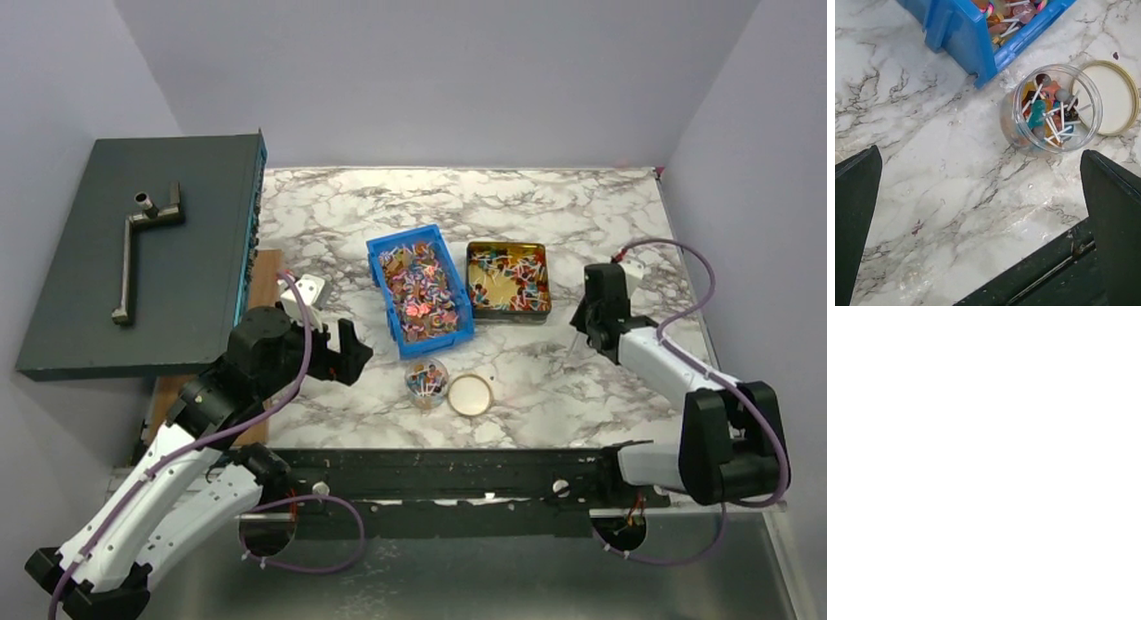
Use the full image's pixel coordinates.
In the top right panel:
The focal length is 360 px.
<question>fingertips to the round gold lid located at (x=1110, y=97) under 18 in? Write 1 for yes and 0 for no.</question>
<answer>1</answer>
